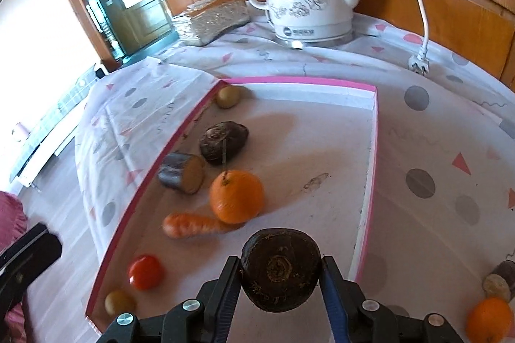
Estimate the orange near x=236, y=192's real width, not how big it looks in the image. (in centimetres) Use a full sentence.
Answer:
The real-world width of the orange near x=236, y=192 is close to 3.9 cm.
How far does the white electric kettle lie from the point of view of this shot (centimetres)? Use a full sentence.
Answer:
The distance from the camera to the white electric kettle is 26.2 cm.
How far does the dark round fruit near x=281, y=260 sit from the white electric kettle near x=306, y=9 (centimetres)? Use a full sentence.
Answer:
The vector from the white electric kettle near x=306, y=9 to the dark round fruit near x=281, y=260 has a length of 36.4 cm.
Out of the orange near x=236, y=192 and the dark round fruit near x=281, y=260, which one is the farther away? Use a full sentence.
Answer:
Comparing the dark round fruit near x=281, y=260 and the orange near x=236, y=192, the more distant object is the orange.
